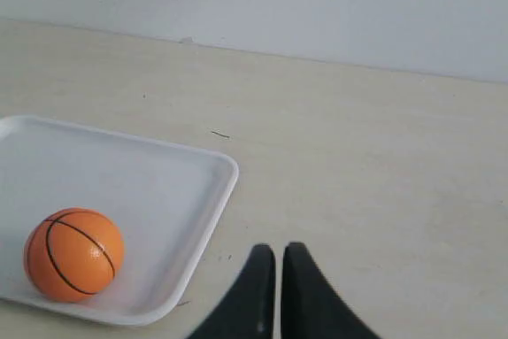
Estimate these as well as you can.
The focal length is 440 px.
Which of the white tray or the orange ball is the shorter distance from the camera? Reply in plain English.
Comparing the white tray with the orange ball, the nearer to the camera is the orange ball.
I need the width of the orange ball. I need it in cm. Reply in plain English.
The orange ball has a width of 5.8 centimeters.
